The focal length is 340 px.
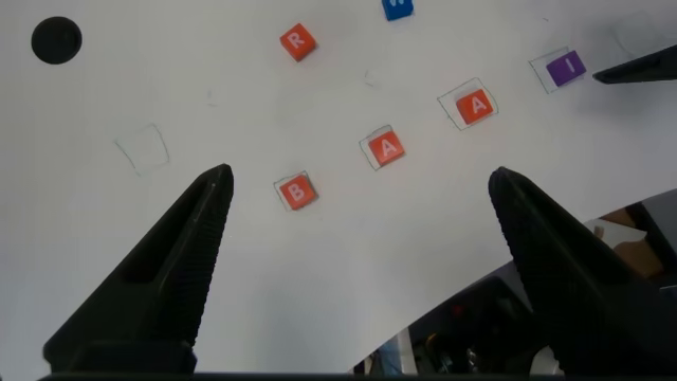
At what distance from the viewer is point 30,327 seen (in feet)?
1.242

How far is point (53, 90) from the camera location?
0.401 m

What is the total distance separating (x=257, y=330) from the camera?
1.245ft

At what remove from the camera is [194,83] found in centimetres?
40.3

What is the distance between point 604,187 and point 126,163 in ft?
1.840

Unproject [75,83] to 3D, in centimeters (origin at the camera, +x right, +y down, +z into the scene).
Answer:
(-30.5, -12.6, 40.2)

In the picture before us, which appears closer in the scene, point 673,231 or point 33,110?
point 33,110

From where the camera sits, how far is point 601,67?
1.349ft

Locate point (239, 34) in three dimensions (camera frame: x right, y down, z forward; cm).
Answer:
(-11.1, -18.6, 40.8)

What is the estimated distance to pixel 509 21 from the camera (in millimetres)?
414

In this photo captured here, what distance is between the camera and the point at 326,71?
40.6 cm

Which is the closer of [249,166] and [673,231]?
[249,166]

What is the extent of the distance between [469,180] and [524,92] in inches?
5.02

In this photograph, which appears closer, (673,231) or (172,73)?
(172,73)

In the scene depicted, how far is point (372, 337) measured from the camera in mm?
380

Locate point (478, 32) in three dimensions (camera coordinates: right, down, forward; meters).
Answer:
(0.178, -0.191, 0.412)

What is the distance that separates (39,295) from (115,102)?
0.236 m

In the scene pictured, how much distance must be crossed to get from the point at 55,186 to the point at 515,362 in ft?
1.855

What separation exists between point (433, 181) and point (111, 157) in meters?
0.375

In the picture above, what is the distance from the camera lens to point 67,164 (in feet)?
1.292

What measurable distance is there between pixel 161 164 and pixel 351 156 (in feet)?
0.726
